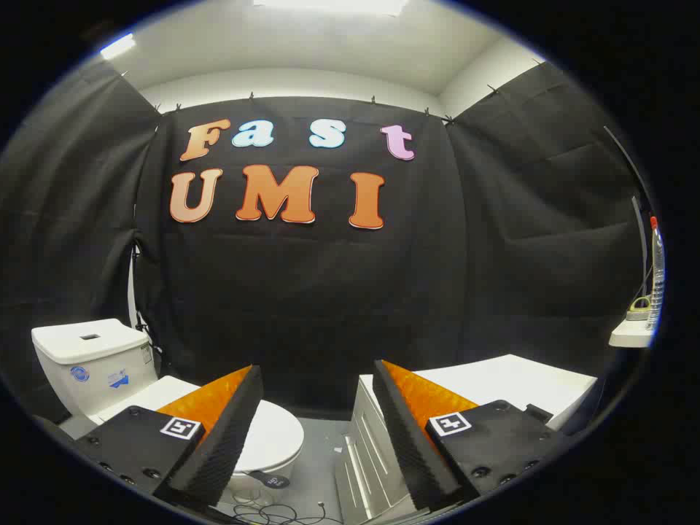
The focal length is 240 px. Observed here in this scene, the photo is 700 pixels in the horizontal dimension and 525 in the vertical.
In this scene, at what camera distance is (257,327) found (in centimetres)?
108.4

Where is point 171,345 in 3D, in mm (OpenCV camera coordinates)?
(-1079, 583, 1082)

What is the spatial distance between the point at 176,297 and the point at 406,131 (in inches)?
68.87

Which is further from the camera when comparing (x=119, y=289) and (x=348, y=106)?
(x=348, y=106)

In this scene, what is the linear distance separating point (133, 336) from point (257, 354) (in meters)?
0.70

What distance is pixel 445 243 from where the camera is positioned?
1192 mm

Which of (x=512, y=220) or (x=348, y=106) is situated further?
(x=348, y=106)

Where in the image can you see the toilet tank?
(90, 365)

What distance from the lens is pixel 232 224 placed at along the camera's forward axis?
1071 mm

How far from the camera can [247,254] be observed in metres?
1.08

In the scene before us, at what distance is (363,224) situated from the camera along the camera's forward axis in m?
1.14

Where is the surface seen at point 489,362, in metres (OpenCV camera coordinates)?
(0.468, 0.359, 0.615)

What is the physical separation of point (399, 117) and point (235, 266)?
1407 millimetres

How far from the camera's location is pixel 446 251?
46.85 inches

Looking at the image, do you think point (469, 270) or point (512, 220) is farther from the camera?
point (469, 270)

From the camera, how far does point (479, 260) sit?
117.4 centimetres

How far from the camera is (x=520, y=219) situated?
0.97 m

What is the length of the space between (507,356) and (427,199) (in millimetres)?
944
